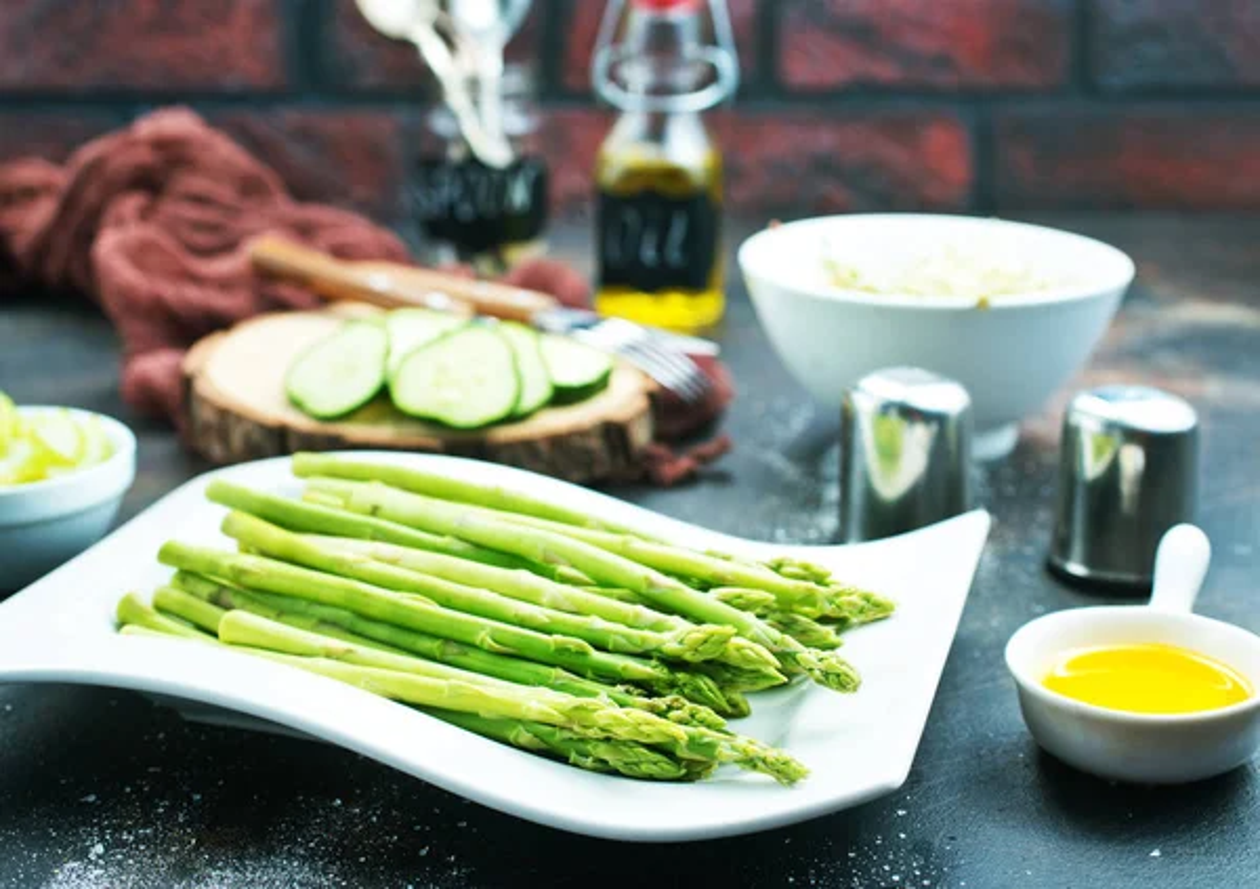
Input: Identify the larger of the green asparagus at 549,713 and the white ceramic bowl at 933,324.
Output: the green asparagus
Input: Identify the larger of the dark glass jar and the metal salt shaker at 1122,482.
Output: the dark glass jar
Input: How far away from the viewer does the metal salt shaker at 1122,482 sit?
Output: about 835 mm
Input: Tell me the distance from the camera to the metal fork.
Output: about 1003 mm
